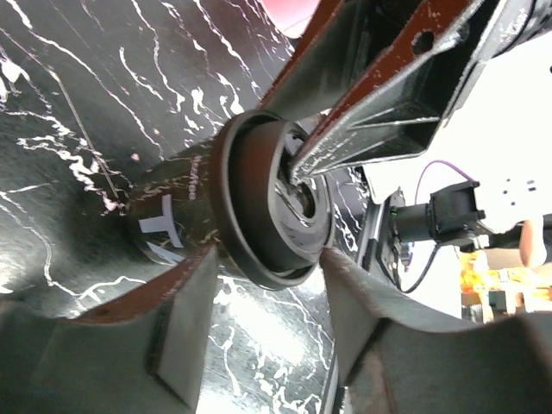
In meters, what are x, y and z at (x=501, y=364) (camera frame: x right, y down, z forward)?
(0.025, 0.017, 0.037)

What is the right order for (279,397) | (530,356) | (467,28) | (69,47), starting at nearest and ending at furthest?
1. (530,356)
2. (467,28)
3. (69,47)
4. (279,397)

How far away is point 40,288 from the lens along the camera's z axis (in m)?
0.164

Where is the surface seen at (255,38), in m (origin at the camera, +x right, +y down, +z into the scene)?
(-0.023, -0.182, 0.353)

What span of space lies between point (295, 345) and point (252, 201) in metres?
0.227

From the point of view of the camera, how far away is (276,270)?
0.157m

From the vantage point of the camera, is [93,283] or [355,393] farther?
[93,283]

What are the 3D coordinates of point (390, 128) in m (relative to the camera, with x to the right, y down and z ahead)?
(0.061, -0.044, 0.180)

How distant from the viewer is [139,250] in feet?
0.684

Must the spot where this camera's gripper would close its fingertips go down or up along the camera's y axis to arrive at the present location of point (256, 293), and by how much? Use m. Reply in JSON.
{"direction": "down", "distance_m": 0.052}

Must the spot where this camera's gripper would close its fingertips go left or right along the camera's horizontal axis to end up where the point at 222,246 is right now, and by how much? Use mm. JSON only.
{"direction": "left", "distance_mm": 22}

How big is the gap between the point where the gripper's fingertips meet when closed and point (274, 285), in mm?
17

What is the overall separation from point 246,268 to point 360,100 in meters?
0.088

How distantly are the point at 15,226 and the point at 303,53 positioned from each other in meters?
0.164

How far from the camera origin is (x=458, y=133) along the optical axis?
739 mm

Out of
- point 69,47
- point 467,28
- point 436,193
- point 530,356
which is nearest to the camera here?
point 530,356

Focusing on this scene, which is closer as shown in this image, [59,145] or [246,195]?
[246,195]

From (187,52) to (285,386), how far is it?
0.977ft

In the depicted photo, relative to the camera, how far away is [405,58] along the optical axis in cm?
13.6

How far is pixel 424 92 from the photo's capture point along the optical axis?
0.167m

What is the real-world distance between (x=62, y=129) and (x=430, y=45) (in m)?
0.189

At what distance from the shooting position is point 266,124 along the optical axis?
156 millimetres

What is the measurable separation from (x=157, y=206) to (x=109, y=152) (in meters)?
0.064

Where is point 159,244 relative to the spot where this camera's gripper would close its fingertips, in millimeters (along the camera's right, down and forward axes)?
(-60, -1, 28)

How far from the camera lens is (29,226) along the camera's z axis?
0.164m

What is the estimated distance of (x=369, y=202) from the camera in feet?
1.762

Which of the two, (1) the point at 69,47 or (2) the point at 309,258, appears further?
(1) the point at 69,47
